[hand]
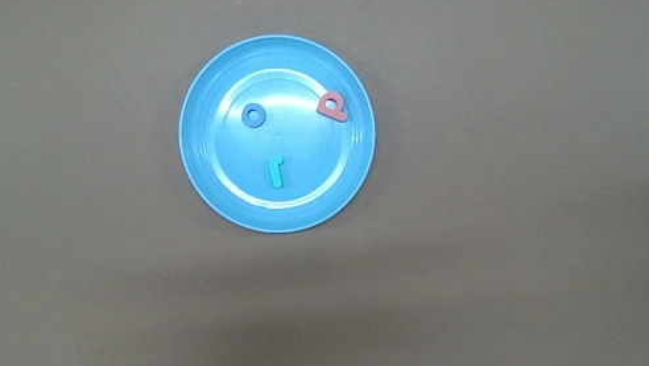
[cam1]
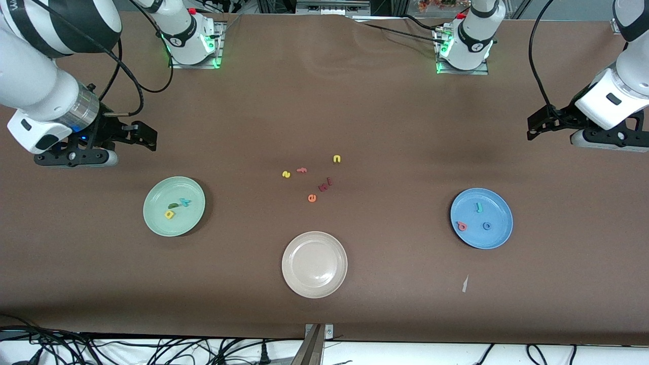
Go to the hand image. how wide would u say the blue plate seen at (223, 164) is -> 20.0 cm
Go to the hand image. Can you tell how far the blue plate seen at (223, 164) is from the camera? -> 53.1 cm
